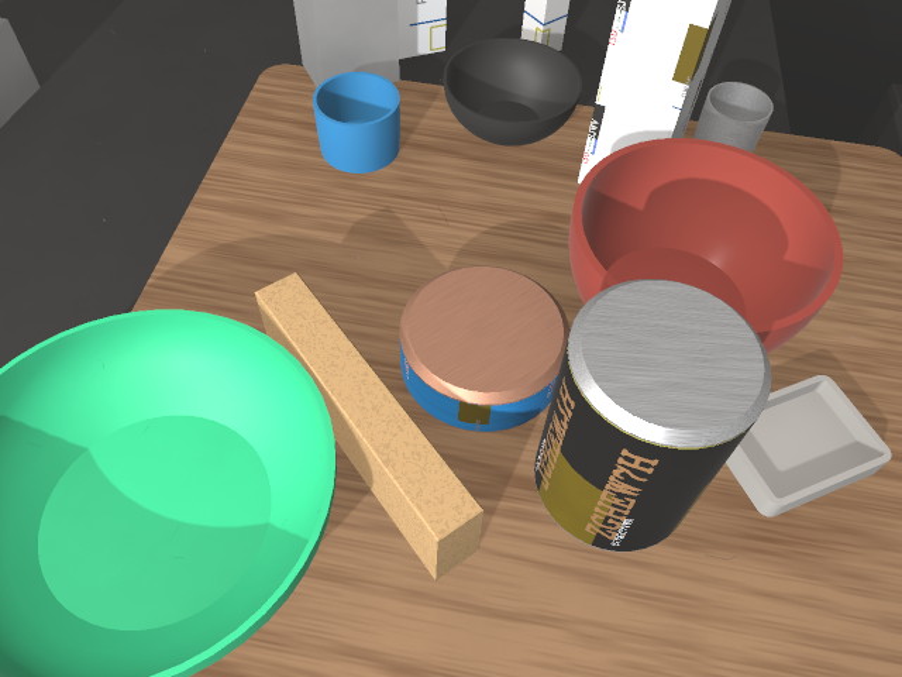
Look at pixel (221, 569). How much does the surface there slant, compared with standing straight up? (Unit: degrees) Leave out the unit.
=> 90
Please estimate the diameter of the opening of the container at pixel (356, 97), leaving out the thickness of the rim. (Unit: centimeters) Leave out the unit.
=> 4.9
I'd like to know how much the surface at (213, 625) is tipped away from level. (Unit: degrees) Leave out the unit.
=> 35
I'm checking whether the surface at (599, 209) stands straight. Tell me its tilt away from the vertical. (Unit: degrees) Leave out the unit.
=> 15
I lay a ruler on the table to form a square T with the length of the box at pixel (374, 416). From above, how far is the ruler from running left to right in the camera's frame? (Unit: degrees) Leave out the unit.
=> 39
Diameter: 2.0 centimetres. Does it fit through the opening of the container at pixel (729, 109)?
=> yes
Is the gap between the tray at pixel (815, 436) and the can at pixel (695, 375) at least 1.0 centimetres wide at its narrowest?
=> yes
